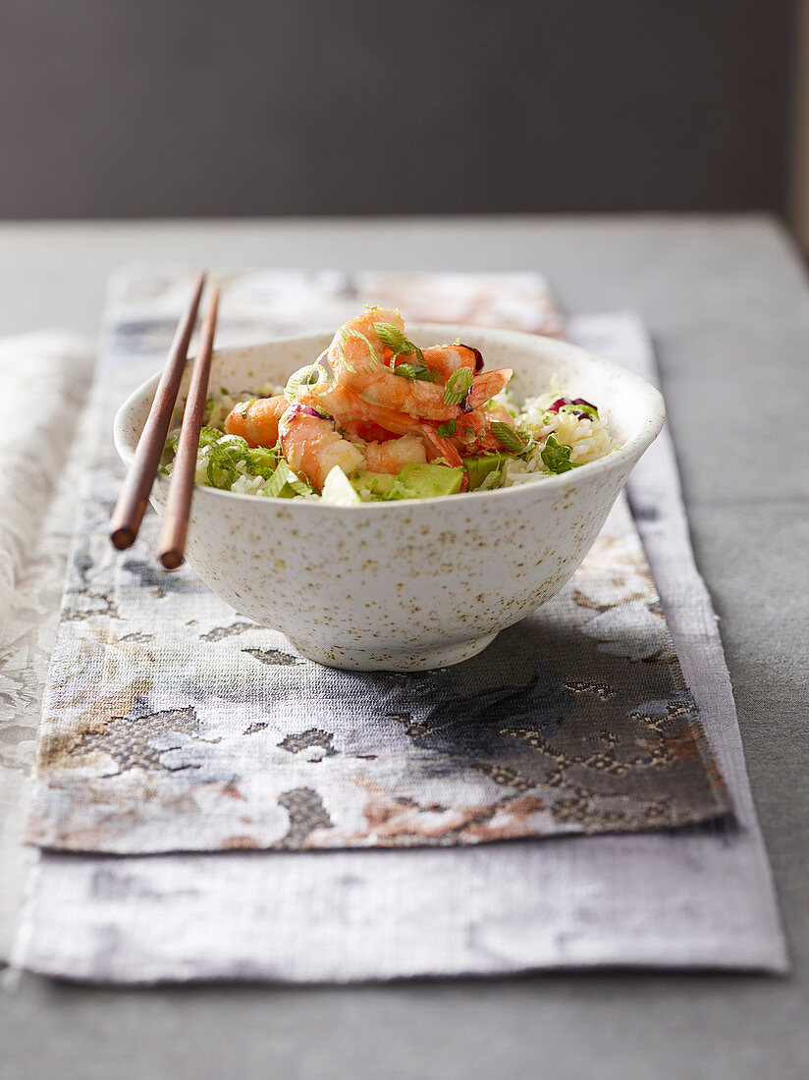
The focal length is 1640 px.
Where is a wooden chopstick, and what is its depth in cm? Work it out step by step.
Pixel: (188, 449)
Endpoints: (166, 569), (216, 289)
Size in pixels = sqrt((216 - 166)^2 + (569 - 289)^2) = 284 px
True size: about 7.9 cm
Distance from the camera = focal length * true size / size in pixels = 1640 * 7.9 / 284 = 45.6 cm
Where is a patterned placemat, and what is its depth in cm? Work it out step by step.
Pixel: (342, 735)
Endpoints: (66, 606), (709, 746)
Size in pixels = sqrt((709 - 66)^2 + (746 - 606)^2) = 658 px
True size: about 19.9 cm
Distance from the camera = focal length * true size / size in pixels = 1640 * 19.9 / 658 = 49.6 cm
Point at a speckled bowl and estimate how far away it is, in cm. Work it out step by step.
Pixel: (417, 541)
Endpoints: (196, 571), (659, 429)
Size in pixels = sqrt((659 - 196)^2 + (571 - 429)^2) = 484 px
True size: about 14.2 cm
Distance from the camera = focal length * true size / size in pixels = 1640 * 14.2 / 484 = 48.1 cm
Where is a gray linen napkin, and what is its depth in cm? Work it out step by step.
Pixel: (453, 884)
Endpoints: (26, 964), (744, 776)
Size in pixels = sqrt((744 - 26)^2 + (964 - 776)^2) = 742 px
True size: about 19.3 cm
Distance from the camera = focal length * true size / size in pixels = 1640 * 19.3 / 742 = 42.7 cm
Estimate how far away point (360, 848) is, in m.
0.45
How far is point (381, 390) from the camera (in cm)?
48.6
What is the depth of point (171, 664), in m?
0.53
